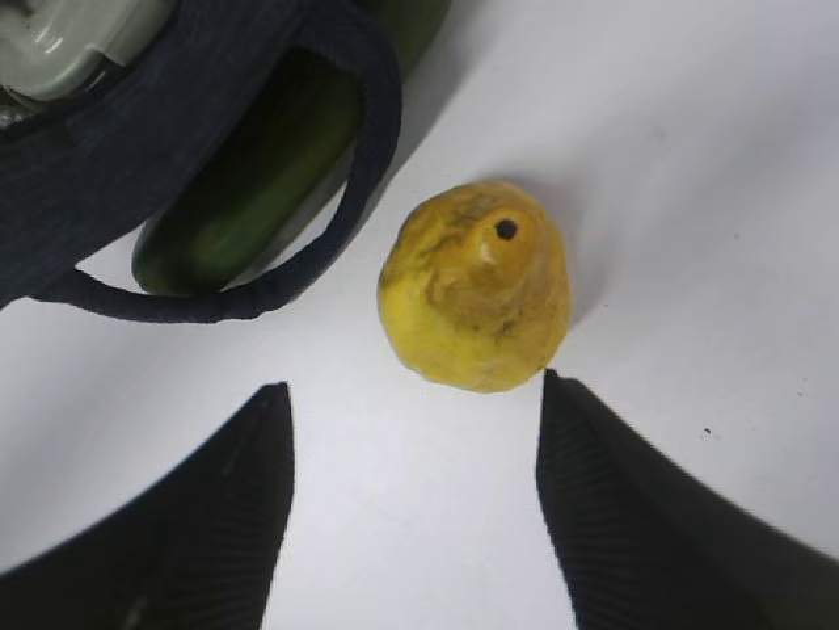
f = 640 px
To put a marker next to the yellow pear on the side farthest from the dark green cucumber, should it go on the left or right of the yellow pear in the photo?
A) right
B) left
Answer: A) right
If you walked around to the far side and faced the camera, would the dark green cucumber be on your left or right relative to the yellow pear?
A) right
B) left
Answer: A) right
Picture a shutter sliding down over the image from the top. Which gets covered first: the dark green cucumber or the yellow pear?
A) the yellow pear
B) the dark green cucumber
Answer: B) the dark green cucumber
